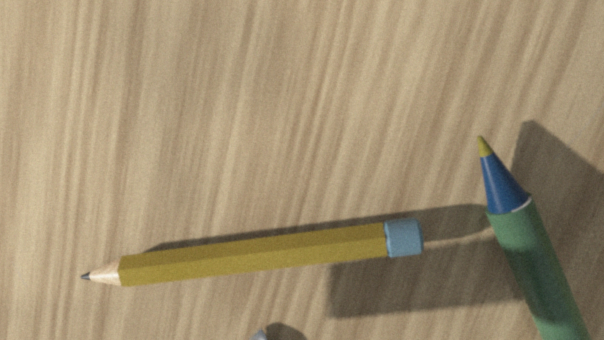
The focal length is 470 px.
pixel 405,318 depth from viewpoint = 135 millimetres.
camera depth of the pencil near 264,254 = 123 millimetres.
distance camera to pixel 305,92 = 120 millimetres.
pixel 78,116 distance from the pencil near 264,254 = 62 millimetres.
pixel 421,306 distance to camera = 133 millimetres.
